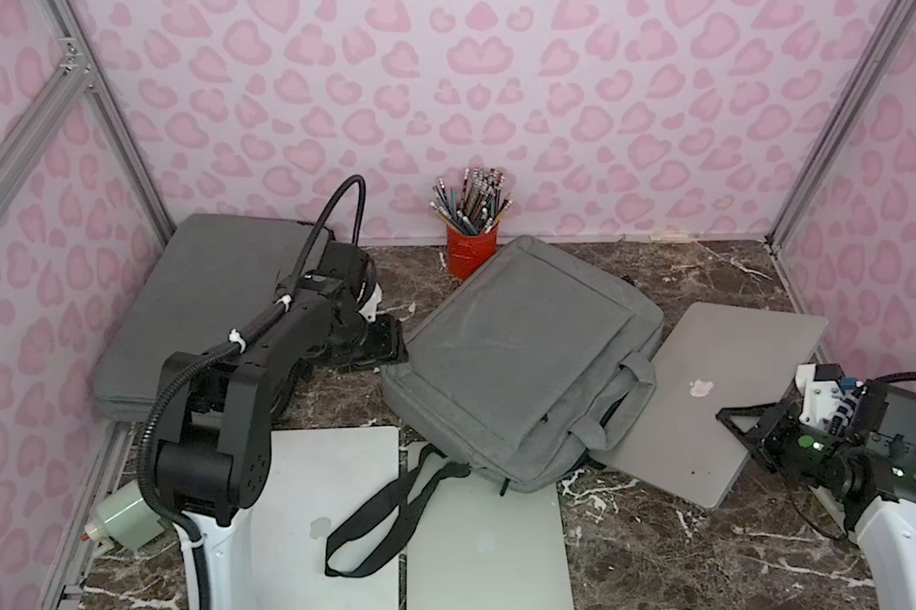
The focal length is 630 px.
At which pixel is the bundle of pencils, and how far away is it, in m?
(473, 209), 1.113 m
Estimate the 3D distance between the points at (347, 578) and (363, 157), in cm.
68.5
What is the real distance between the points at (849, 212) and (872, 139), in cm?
12.5
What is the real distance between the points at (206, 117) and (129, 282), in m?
0.325
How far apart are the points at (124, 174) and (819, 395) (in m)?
1.109
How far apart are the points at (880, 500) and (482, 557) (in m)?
0.476
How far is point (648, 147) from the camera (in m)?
1.113
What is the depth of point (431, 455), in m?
0.932
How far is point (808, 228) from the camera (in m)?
1.194
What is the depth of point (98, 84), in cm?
97.6
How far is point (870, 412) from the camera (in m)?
0.646
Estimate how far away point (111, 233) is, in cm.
107.7
